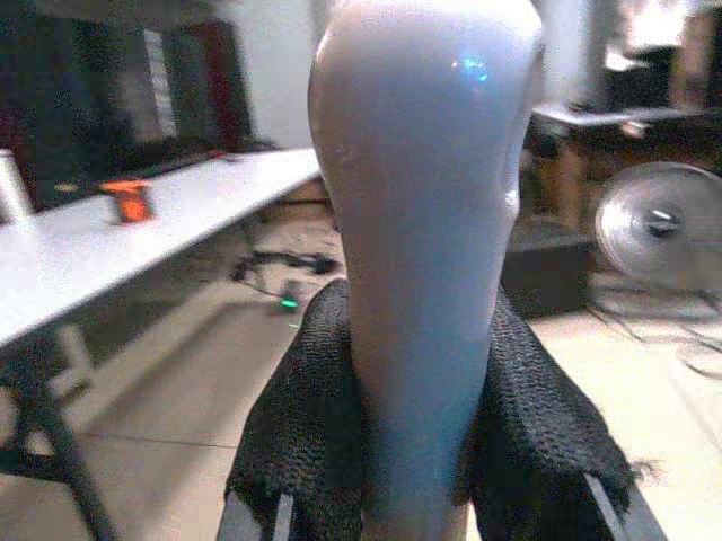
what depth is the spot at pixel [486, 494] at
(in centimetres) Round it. 6 centimetres.
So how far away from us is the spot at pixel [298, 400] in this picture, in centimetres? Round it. 6 centimetres.
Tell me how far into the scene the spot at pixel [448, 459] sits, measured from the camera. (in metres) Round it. 0.07 metres.
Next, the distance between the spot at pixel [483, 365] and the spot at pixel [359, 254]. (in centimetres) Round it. 2 centimetres.
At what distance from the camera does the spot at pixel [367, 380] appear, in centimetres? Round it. 6 centimetres.
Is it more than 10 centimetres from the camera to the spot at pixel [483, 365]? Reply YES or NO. NO.
